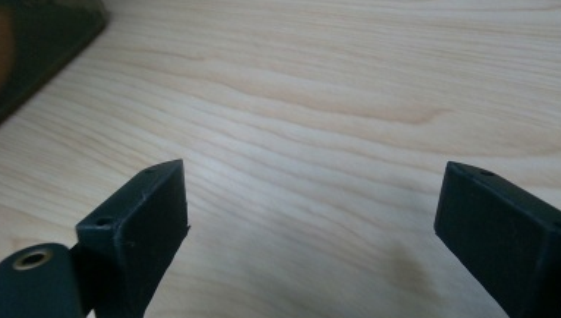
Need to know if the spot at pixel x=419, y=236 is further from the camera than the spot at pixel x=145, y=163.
No.
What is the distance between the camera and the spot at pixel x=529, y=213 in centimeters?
7
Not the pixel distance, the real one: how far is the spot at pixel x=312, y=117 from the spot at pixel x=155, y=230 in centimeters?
10
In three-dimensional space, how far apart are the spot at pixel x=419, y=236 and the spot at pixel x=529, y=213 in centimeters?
5
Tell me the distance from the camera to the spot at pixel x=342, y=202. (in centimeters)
13
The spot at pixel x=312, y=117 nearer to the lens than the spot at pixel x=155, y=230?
No.
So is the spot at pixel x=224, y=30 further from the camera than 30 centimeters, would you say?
No.
